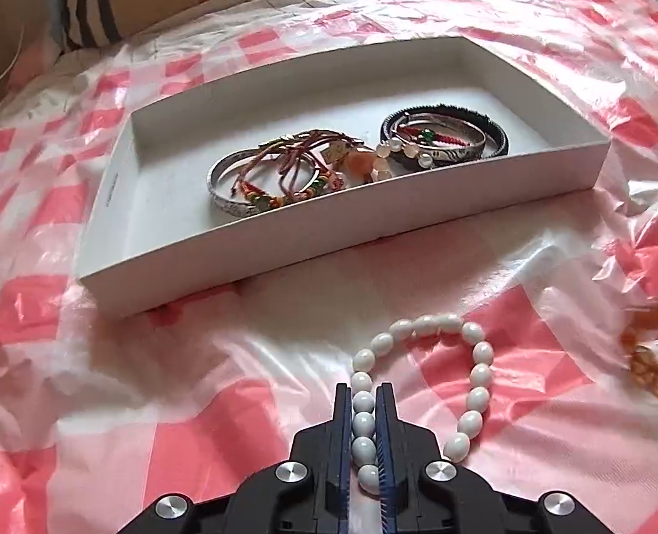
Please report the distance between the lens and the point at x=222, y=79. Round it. Around 27 cm
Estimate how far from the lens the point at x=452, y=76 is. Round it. Around 29 cm
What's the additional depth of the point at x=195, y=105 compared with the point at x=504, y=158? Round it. Around 11 cm
